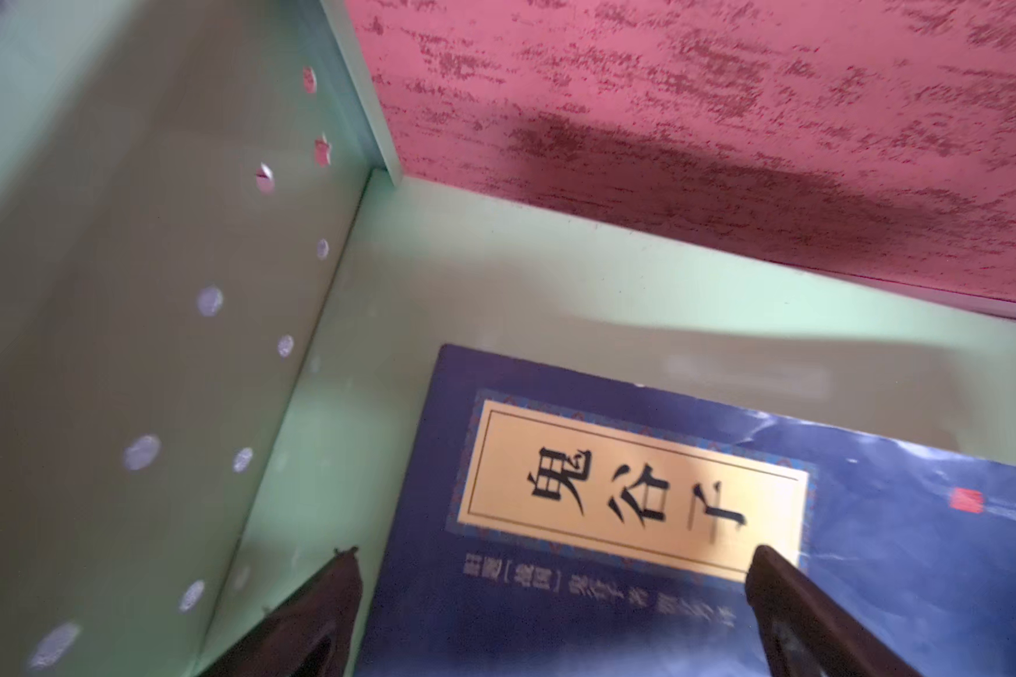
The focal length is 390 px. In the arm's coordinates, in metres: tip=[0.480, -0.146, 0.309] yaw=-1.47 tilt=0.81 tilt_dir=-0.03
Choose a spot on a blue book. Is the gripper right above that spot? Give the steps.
Blue book: pixel (595, 498)
Where the gripper would land: (552, 565)
Offset right in the picture ≈ 0.011 m
Offset up in the picture ≈ 0.015 m
Picture right, in the arm's axes = (cos(yaw), sin(yaw)) = (cos(-1.47), sin(-1.47)) = (0.101, -0.995)
Picture up, in the arm's axes = (-sin(yaw), cos(yaw)) = (0.995, 0.101)
Move = offset right × picture right + offset up × picture up = 0.011 × (0.101, -0.995) + 0.015 × (0.995, 0.101) = (0.016, -0.009) m
New position = tip + move = (0.480, -0.146) + (0.016, -0.009) = (0.496, -0.155) m
Distance to move = √(0.016² + (-0.009)²) = 0.018 m
Lined up (within 0.02 m)? 0.018 < 0.02, so yes
